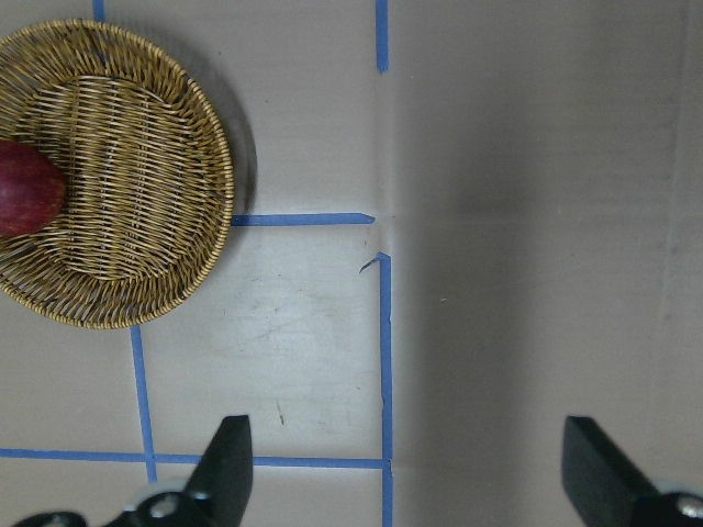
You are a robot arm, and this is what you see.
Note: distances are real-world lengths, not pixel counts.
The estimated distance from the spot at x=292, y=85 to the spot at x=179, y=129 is 10 cm.
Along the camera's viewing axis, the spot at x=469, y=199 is 43 cm out.
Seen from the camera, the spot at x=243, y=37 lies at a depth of 42 cm.
